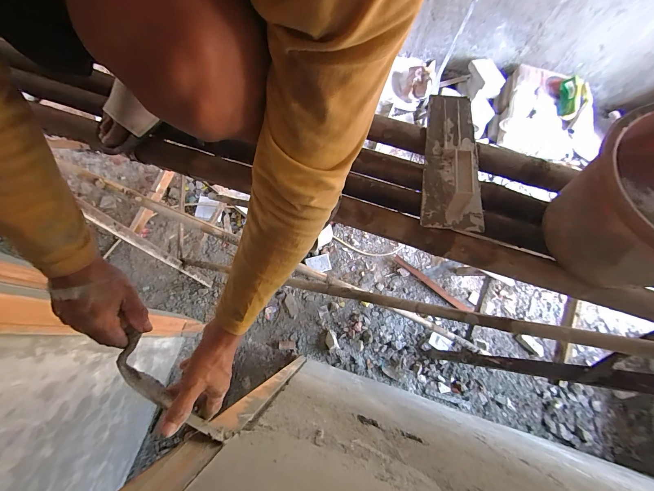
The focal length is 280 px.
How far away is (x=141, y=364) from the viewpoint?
1.560 metres

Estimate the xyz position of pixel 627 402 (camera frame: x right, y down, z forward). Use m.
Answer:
(1.914, 0.999, 1.797)

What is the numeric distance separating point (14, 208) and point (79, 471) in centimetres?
178.2

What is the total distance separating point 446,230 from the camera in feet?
1.669

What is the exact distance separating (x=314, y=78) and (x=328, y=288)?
1057 mm

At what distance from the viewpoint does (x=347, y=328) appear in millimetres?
2130

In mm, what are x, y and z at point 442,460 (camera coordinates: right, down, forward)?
(251, 465, 611)

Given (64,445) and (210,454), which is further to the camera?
(64,445)

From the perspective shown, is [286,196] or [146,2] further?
[286,196]

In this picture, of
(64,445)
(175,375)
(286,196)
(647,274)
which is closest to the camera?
(286,196)

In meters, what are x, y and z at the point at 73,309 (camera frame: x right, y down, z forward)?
(-0.286, 0.072, 0.317)

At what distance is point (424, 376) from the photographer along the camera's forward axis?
198.5cm

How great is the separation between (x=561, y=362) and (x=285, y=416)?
115.3 centimetres

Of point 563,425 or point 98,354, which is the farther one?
point 563,425

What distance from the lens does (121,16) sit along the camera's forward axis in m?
0.165

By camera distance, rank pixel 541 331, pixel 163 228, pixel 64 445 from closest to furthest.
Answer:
pixel 541 331
pixel 64 445
pixel 163 228

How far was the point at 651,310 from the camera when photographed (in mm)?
478

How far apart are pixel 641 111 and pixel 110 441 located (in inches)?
89.25

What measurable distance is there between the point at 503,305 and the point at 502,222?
1896 mm

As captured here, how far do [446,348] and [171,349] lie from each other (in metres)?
1.891

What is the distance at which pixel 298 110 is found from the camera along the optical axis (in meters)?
0.215

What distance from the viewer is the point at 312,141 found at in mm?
236

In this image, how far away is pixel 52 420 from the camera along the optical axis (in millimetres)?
1120
